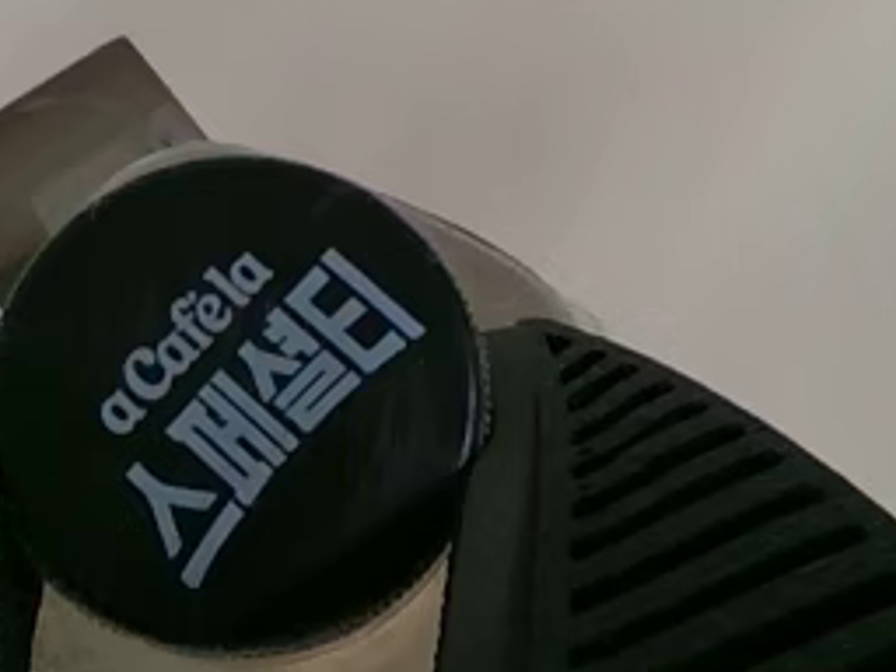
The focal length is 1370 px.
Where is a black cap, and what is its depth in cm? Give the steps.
Location: (236, 411)
Edge pixels: (236, 155), (236, 645)
Span in pixels = 645 - 155 = 490 px
True span ≈ 3.7 cm
Depth = focal length · true span / span in pixels = 1370 · 3.7 / 490 = 10.3 cm
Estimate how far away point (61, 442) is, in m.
0.104
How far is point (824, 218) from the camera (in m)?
0.320
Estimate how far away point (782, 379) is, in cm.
30.5
